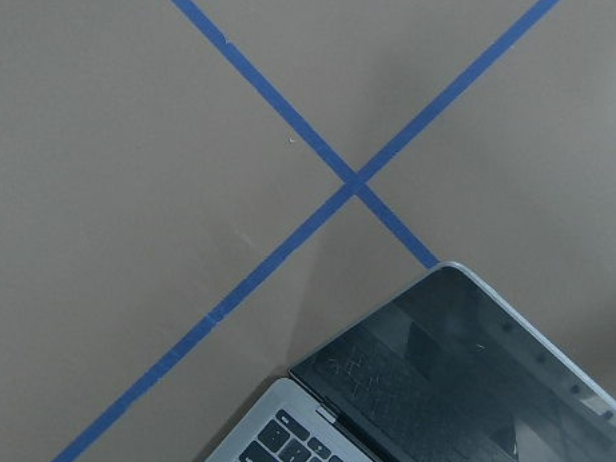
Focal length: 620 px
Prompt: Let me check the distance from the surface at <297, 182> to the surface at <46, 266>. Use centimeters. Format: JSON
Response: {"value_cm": 18.2}

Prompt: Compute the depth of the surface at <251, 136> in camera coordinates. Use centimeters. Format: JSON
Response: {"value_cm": 43.6}

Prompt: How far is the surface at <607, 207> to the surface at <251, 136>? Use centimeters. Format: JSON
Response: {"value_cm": 25.7}

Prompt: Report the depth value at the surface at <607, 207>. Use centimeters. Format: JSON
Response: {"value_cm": 42.8}

